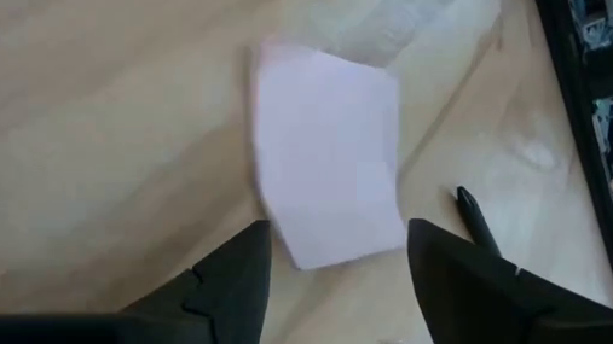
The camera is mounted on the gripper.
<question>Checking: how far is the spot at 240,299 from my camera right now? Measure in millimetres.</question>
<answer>72</answer>
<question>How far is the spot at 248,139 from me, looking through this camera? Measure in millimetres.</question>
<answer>121</answer>
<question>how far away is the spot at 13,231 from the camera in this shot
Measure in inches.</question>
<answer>3.2</answer>
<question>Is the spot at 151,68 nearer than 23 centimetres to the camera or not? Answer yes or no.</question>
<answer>yes</answer>
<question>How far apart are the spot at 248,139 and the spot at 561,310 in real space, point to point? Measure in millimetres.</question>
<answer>89</answer>
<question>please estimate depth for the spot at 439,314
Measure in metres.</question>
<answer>0.086</answer>
